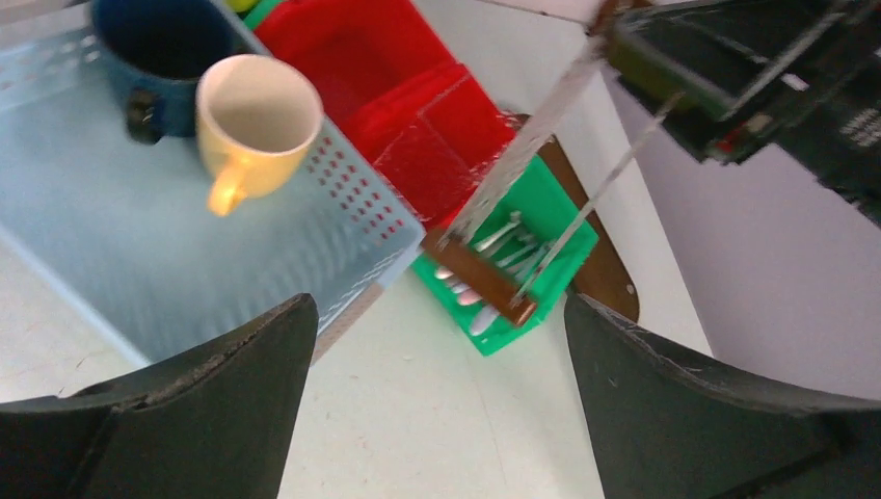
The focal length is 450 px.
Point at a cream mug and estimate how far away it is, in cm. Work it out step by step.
Position in the image: (258, 101)
Endpoints: (197, 140), (322, 120)
Span in the image = √((322 - 197)² + (140 - 120)²) = 127 px
Physical span ≈ 8.8 cm
Distance from the camera = focal length · physical span / span in the image = 450 · 8.8 / 127 = 31.2 cm
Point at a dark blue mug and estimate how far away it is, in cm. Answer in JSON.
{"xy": [163, 36], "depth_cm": 35.2}
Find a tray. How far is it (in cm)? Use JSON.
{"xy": [169, 272], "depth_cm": 34.2}
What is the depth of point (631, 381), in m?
0.097
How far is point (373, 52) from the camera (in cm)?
49.1
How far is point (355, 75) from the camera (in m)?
0.488
